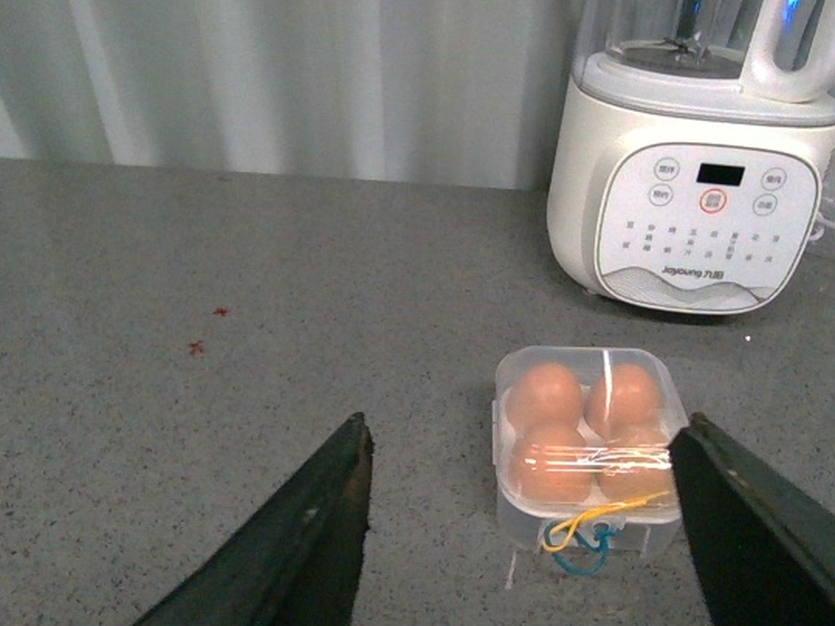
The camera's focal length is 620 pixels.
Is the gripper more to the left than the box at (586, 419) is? yes
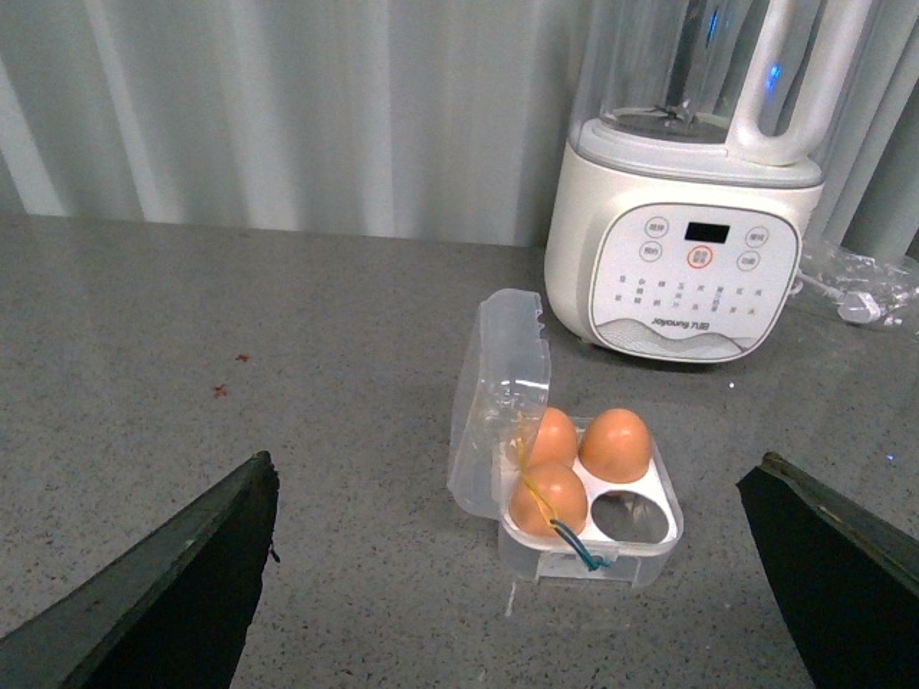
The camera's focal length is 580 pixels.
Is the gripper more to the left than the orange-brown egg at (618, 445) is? yes
